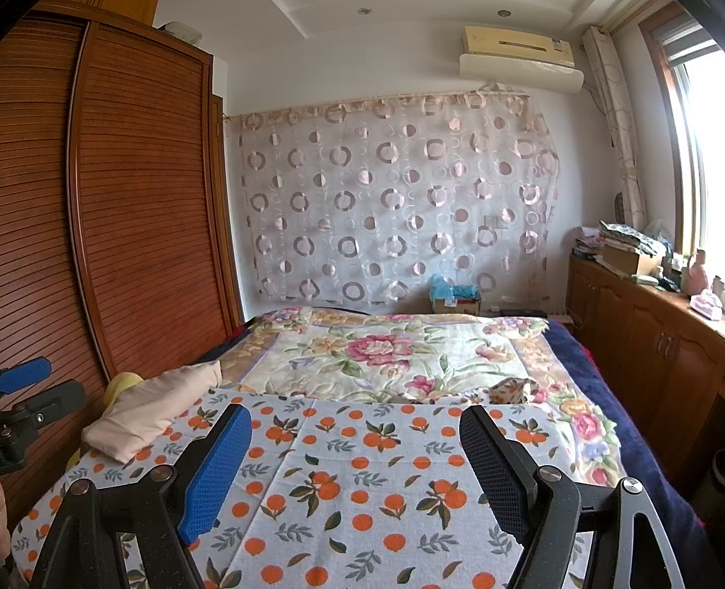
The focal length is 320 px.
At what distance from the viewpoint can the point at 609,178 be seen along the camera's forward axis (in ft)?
5.372

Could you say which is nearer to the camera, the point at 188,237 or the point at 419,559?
the point at 419,559

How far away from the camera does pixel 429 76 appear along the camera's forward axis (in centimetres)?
171.1

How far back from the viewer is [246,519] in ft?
0.842

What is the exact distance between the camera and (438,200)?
1.947 metres

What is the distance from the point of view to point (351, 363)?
1.107 metres

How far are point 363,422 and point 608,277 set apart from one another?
5.628 ft

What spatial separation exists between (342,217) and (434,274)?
2.355 ft

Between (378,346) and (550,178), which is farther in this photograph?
(550,178)

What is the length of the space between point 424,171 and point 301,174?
81.7 centimetres

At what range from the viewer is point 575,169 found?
5.547 feet

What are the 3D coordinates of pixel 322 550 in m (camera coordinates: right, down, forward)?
(-0.038, 0.239, 0.225)

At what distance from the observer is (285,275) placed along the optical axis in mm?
2249

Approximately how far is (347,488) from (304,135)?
2139 millimetres

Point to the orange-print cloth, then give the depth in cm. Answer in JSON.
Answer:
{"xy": [358, 490], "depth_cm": 30.1}

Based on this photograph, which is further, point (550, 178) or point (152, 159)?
point (550, 178)

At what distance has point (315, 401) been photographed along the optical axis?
0.471 meters

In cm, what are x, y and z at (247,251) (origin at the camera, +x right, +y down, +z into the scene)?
(-84.8, -33.5, 224.1)
